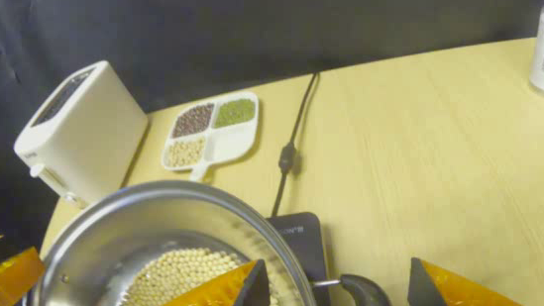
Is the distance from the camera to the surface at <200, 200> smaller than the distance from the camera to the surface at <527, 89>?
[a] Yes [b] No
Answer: [a] Yes
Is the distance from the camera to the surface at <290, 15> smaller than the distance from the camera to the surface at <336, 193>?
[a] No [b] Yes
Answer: [a] No
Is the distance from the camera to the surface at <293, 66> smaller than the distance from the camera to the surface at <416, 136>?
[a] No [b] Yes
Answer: [a] No
